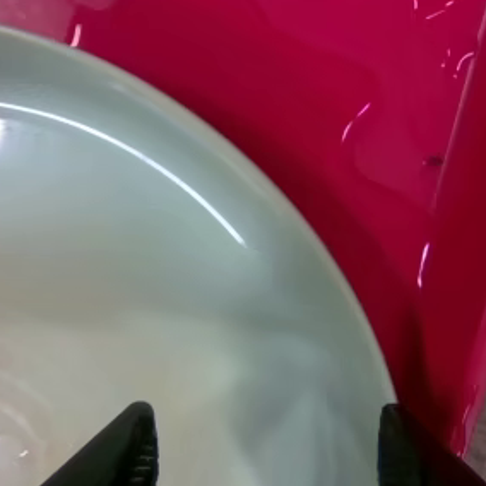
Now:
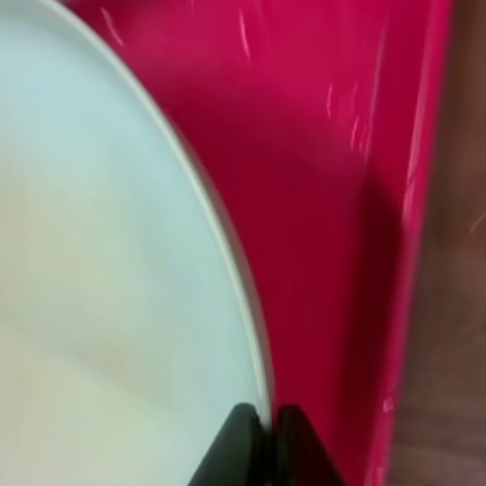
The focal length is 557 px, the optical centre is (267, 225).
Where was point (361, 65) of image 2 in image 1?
out of view
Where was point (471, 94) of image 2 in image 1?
out of view
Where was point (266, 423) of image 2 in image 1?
on the gripper
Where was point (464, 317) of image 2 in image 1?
out of view
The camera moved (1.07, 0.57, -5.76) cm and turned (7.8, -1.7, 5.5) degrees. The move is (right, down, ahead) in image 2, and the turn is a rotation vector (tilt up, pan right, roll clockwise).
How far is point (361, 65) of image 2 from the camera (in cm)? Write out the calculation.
Same point in image 1: out of view, so can't triangulate
Depth by eye ≈ 17.2 cm
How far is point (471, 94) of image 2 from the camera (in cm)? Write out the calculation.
Same point in image 1: out of view, so can't triangulate
Depth by eye ≈ 17.2 cm
